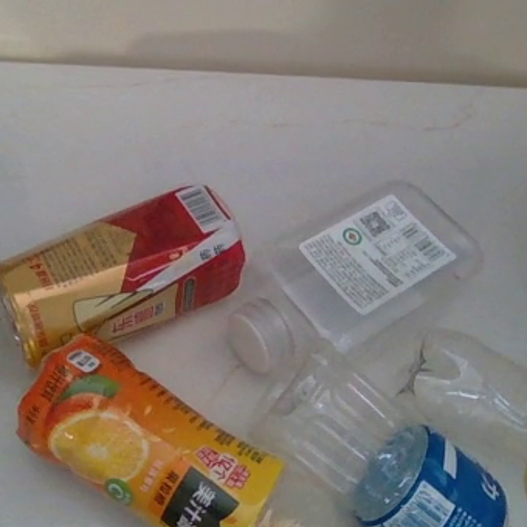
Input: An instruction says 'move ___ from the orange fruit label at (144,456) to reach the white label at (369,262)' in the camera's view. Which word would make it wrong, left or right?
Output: left
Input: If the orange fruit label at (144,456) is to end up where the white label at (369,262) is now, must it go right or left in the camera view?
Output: right
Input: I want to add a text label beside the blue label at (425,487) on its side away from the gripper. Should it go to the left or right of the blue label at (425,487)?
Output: right
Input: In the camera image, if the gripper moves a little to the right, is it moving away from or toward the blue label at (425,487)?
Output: toward
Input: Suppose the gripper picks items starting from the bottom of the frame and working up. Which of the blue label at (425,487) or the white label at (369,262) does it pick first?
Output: the blue label
